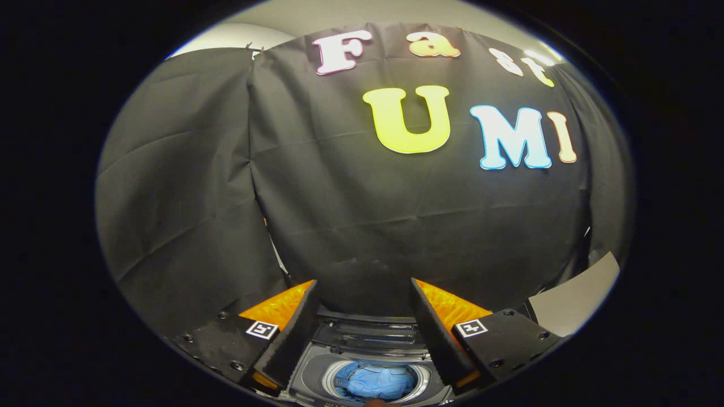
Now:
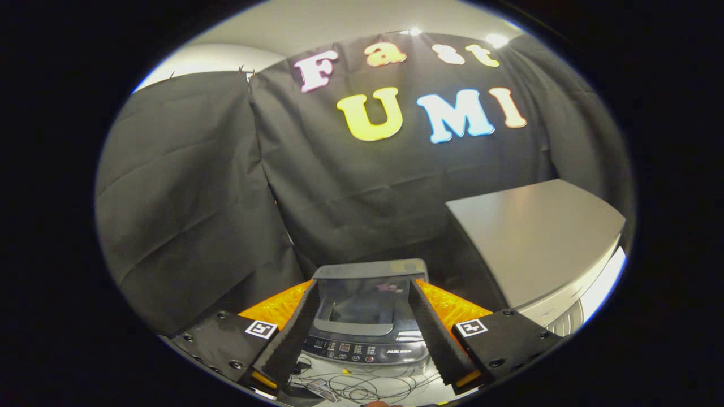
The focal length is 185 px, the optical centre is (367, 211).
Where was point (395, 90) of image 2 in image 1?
[444, 91]
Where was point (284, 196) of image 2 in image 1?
[276, 215]
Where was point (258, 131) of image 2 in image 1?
[250, 122]
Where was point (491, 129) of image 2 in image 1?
[548, 162]
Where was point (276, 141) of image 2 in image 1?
[272, 137]
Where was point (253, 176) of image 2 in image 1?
[237, 184]
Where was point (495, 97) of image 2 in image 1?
[553, 123]
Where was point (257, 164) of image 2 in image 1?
[243, 167]
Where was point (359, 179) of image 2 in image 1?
[379, 203]
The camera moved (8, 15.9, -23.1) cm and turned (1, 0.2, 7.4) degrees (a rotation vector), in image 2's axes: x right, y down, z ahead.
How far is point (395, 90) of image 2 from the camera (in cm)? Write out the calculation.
Match in image 1: (444, 91)
Lens distortion: too large to triangulate
Depth ≈ 75.9 cm
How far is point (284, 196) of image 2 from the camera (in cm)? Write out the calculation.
Match in image 1: (276, 215)
Lens distortion: too large to triangulate
Depth ≈ 87.2 cm
